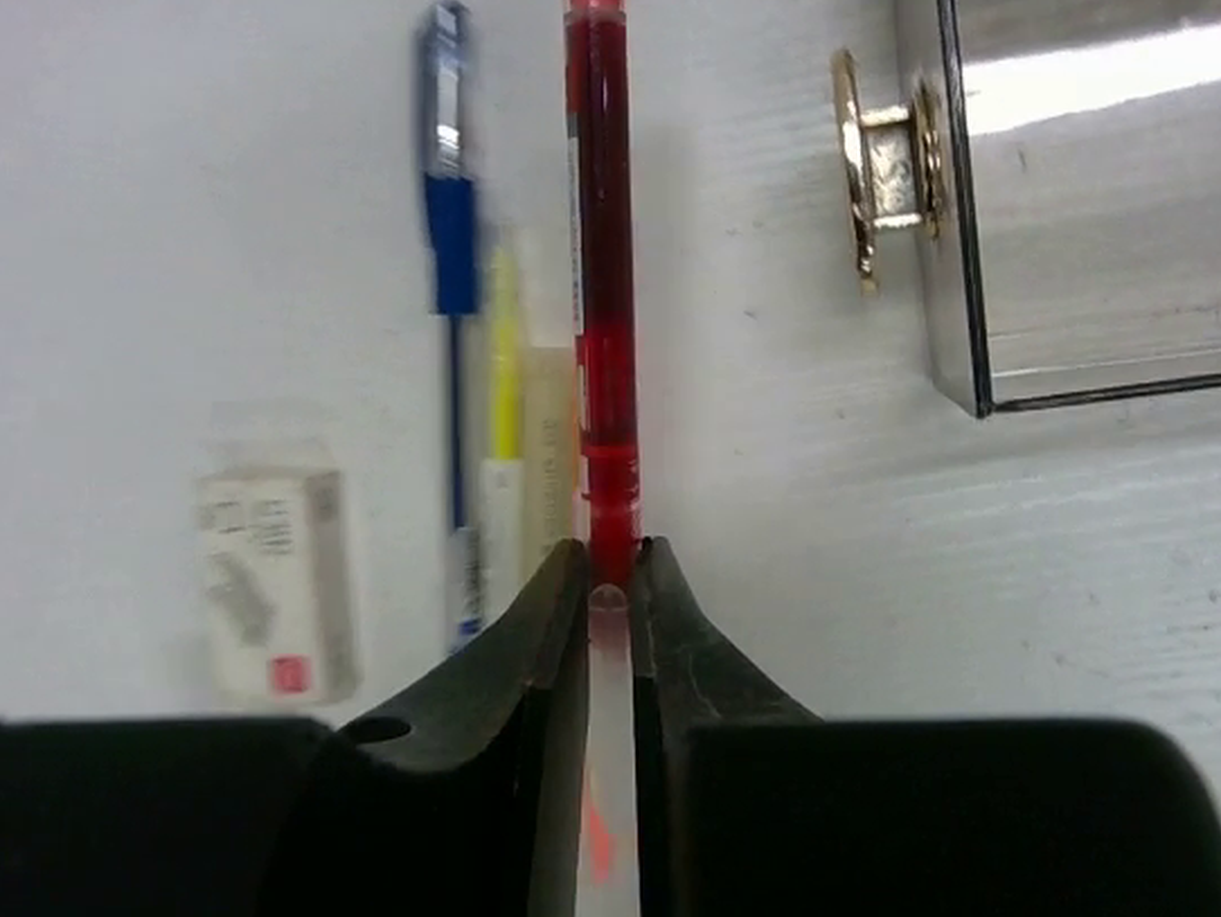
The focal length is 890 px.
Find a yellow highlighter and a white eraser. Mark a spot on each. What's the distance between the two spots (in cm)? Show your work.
Yellow highlighter: at (501, 472), depth: about 20.1 cm
White eraser: at (271, 521), depth: about 19.9 cm
Offset across the image: about 5.3 cm
Depth offset = 20.1 - 19.9 = 0.2 cm
Straight-line distance = sqrt(offset across the image^2 + depth offset^2) = sqrt(5.3^2 + 0.2^2) = 5.3 cm
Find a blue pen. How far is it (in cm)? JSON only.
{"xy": [442, 41], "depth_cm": 18.8}
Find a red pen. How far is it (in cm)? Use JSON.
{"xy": [595, 70], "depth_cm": 12.7}
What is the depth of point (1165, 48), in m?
0.164
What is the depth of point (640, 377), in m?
0.192
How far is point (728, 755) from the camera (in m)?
0.033
